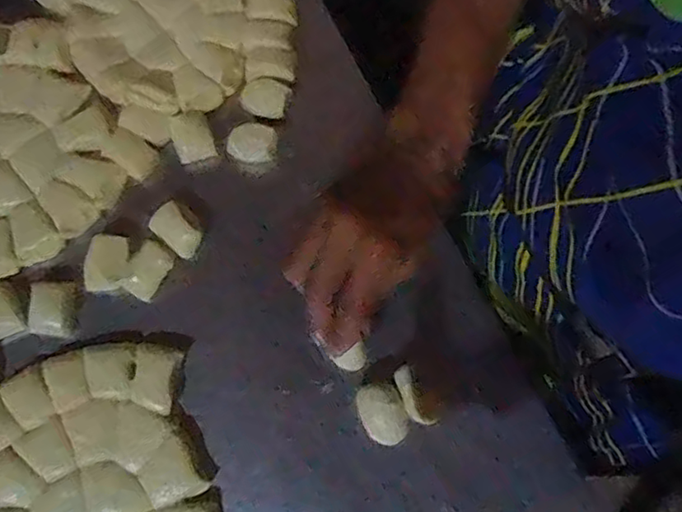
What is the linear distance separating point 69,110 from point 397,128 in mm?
275

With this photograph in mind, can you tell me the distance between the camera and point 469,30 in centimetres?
39.4

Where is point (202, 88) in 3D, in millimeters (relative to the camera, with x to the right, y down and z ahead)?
(-111, -134, 490)

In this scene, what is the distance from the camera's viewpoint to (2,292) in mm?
465

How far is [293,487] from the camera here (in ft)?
1.43

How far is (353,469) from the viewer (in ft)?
1.44

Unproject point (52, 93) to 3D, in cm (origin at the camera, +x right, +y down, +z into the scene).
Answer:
(-23.7, -13.3, 49.8)

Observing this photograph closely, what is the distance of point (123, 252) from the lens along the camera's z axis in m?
0.47

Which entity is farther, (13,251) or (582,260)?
(13,251)

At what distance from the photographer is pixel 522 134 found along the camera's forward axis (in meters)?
0.38

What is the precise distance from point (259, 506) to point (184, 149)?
0.898ft

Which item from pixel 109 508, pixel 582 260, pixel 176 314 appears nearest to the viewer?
pixel 582 260

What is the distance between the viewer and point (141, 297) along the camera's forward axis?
1.519 feet

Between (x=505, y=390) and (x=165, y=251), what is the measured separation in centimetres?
27.3

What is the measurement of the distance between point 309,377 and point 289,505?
0.289 ft

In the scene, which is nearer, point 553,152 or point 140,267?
point 553,152

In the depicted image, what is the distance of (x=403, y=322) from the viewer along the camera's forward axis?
18.47 inches

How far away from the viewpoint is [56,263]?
475 millimetres

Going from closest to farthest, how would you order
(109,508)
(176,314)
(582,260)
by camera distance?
(582,260) → (109,508) → (176,314)

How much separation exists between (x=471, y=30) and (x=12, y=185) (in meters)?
0.36

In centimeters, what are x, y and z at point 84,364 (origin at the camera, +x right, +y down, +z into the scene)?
(-18.6, 7.9, 44.6)

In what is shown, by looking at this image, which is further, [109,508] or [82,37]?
[82,37]

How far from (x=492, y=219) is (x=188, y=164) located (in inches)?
9.48
